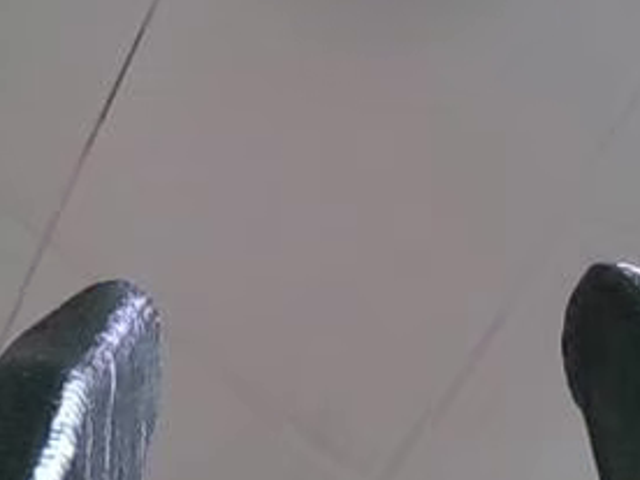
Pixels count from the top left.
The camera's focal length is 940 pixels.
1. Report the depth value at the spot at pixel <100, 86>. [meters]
0.466
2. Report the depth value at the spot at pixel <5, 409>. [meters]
0.069
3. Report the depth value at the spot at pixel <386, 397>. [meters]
0.425
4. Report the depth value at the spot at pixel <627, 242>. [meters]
0.380
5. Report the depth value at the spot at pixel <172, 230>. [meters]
0.456
